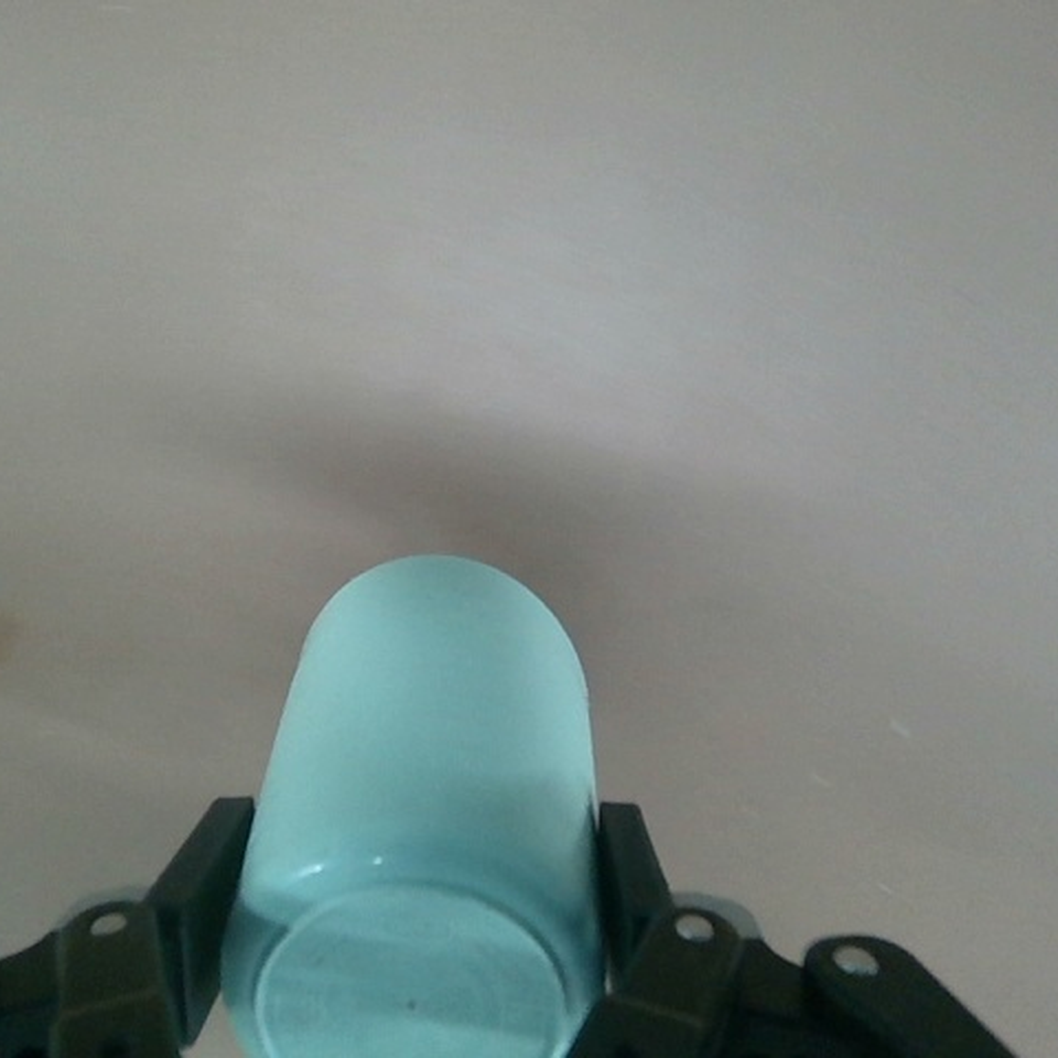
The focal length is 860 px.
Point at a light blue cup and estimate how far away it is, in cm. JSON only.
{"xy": [417, 915], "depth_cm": 11.2}
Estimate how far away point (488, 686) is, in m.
0.151
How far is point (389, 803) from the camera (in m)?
0.120
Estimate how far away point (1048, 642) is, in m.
0.373
